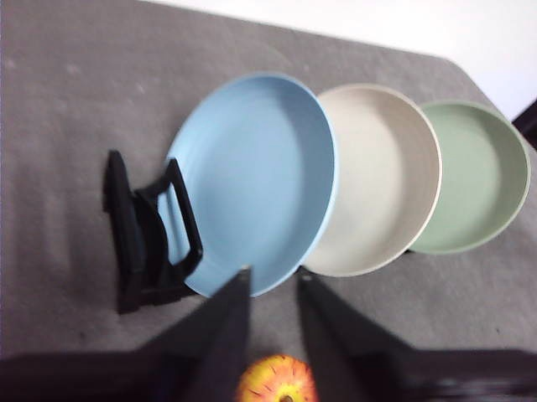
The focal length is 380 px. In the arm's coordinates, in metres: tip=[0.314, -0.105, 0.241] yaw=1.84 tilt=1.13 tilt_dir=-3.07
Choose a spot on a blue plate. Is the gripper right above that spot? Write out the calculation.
Blue plate: at (254, 150)
Where the gripper would land: below the image
Gap right in the image ≈ 0.026 m
Gap up in the image ≈ 0.208 m
Image right, in the arm's axes = (cos(yaw), sin(yaw)) = (cos(1.84), sin(1.84)) = (-0.266, 0.964)
Image up, in the arm's axes = (-sin(yaw), cos(yaw)) = (-0.964, -0.266)
Move = gap right × image right + gap up × image up = 0.026 × (-0.266, 0.964) + 0.208 × (-0.964, -0.266) = (-0.207, -0.030) m
Goal = tip + move = (0.314, -0.105) + (-0.207, -0.030) = (0.107, -0.135) m
Distance to move = √((-0.207)² + (-0.030)²) = 0.209 m
Lined up (within 0.02 m)? 0.209 ≥ 0.02, so no
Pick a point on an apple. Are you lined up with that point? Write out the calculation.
Apple: at (278, 377)
Where the gripper would land: below the image
Gap right in the image ≈ 0.070 m
Gap up in the image ≈ 0.025 m
Image right, in the arm's axes = (cos(yaw), sin(yaw)) = (cos(1.84), sin(1.84)) = (-0.266, 0.964)
Image up, in the arm's axes = (-sin(yaw), cos(yaw)) = (-0.964, -0.266)
Move = gap right × image right + gap up × image up = 0.070 × (-0.266, 0.964) + 0.025 × (-0.964, -0.266) = (-0.043, 0.061) m
Goal = tip + move = (0.314, -0.105) + (-0.043, 0.061) = (0.271, -0.044) m
Distance to move = √((-0.043)² + 0.061²) = 0.075 m
Lined up (within 0.02 m)? 0.075 ≥ 0.02, so no
